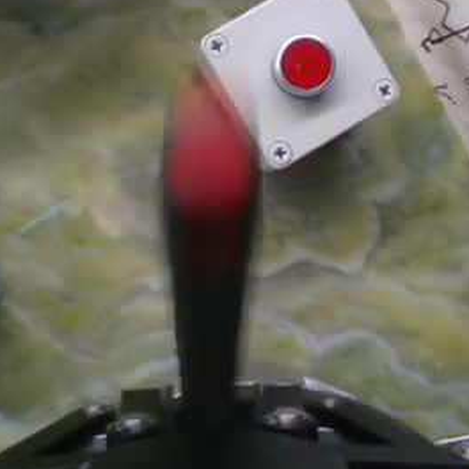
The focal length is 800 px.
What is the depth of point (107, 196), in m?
0.457
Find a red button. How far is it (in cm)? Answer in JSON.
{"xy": [304, 68], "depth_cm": 37.2}
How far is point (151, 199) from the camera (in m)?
0.460
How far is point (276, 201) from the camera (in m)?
0.465
